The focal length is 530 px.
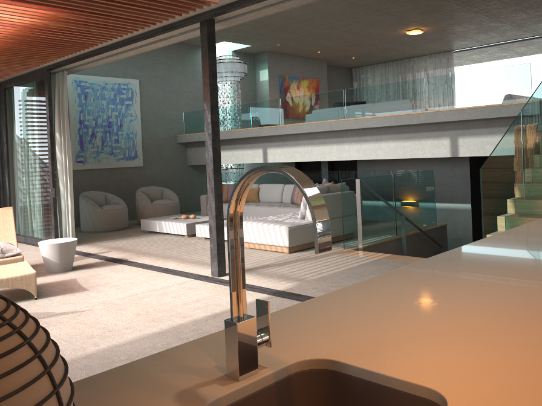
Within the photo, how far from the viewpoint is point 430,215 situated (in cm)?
927

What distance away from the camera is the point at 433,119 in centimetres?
846

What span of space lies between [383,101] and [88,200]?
601 cm

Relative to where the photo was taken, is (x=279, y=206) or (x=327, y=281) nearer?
(x=327, y=281)

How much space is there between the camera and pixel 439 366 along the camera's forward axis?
1.15m

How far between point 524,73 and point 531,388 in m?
7.65

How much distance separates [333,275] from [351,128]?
4291mm

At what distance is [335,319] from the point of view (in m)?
1.49

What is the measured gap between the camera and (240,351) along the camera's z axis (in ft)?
3.70

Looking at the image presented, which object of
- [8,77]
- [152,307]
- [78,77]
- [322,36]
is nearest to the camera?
[152,307]

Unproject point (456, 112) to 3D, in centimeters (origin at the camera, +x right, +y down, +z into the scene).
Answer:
(289, -142, 817)

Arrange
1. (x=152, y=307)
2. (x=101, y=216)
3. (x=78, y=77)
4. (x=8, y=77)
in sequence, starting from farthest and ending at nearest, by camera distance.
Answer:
(x=78, y=77)
(x=101, y=216)
(x=8, y=77)
(x=152, y=307)

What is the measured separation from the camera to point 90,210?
10526mm

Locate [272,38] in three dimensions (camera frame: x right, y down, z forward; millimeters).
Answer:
(36, -4144, 13225)

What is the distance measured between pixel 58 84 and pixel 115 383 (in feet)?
29.3

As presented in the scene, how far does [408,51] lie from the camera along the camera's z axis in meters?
15.6

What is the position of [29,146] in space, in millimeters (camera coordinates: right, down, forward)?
(-4148, -979, 9270)

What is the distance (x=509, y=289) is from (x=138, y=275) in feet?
17.8

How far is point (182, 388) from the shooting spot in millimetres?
1111

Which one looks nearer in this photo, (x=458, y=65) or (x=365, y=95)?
(x=365, y=95)

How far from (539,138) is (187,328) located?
534cm

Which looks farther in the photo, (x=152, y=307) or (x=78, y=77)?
(x=78, y=77)

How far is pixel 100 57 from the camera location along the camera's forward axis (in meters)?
7.96
